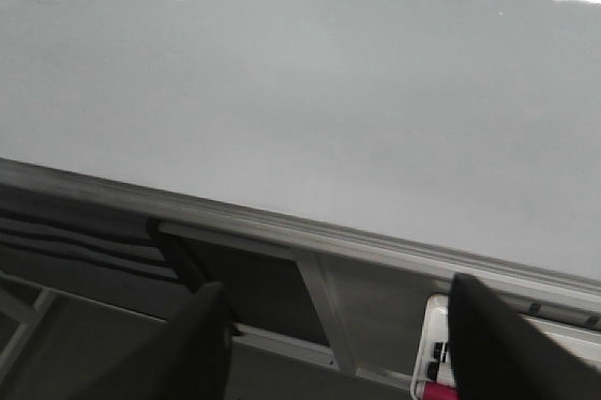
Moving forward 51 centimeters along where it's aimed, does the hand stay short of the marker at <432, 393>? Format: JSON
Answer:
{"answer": false}
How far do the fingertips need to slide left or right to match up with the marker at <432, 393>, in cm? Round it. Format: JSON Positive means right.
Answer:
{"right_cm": 7}
